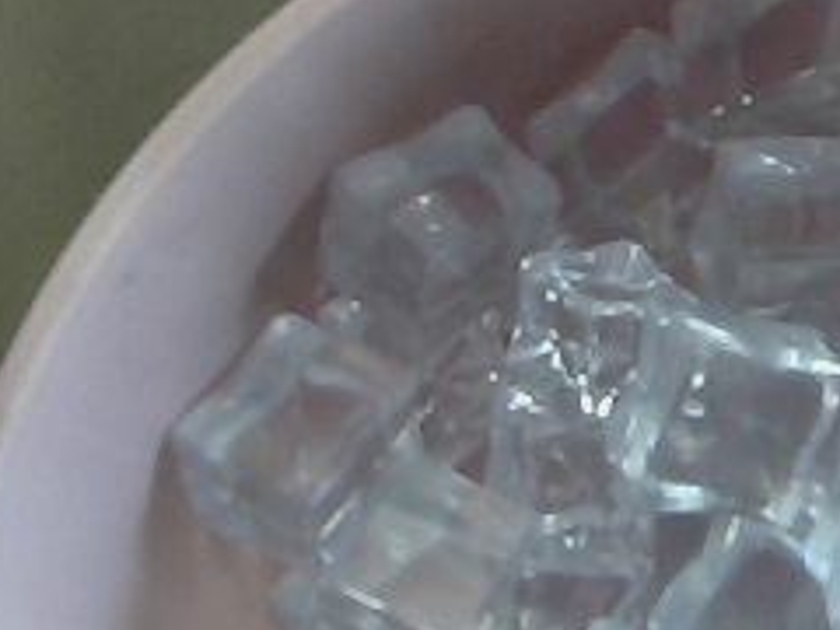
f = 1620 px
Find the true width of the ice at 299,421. 2.9 cm
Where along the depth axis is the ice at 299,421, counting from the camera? 20.8 cm
